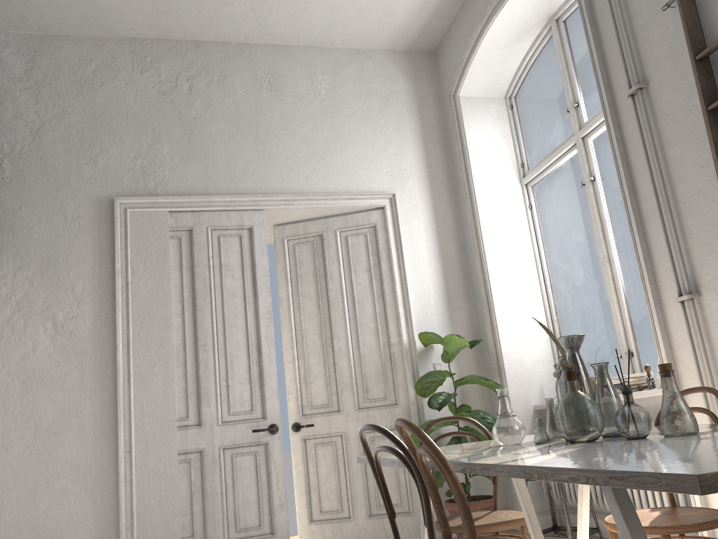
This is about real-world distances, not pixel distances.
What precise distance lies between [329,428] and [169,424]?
4.31 ft

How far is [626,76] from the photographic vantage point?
3.43 meters

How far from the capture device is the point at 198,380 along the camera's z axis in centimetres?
486

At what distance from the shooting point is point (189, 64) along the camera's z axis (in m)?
5.51

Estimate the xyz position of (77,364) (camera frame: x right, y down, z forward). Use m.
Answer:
(-2.11, 0.67, 4.65)

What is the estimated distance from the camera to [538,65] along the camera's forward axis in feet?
17.3

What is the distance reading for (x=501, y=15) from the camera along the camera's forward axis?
4890mm

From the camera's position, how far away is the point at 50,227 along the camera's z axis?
16.0 ft

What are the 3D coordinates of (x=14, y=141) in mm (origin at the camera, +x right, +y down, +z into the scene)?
(-2758, -1067, 4977)

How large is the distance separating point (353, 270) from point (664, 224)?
285 cm

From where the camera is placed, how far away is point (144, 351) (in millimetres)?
4786

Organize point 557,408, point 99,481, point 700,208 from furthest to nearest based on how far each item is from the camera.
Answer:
point 99,481 → point 700,208 → point 557,408

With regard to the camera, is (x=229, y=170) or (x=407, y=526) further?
(x=229, y=170)

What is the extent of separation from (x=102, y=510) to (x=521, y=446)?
3426 millimetres

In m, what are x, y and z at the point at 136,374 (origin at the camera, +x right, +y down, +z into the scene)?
(-1.69, 0.76, 4.73)

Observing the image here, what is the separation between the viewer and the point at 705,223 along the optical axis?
300 centimetres

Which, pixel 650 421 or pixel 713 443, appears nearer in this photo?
pixel 713 443

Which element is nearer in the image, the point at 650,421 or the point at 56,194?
the point at 650,421

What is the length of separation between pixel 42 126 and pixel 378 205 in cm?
286

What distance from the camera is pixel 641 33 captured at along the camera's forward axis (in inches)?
132

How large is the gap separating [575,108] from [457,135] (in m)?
1.17

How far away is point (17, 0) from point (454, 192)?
12.9ft

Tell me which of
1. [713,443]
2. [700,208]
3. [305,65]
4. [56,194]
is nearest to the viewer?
[713,443]
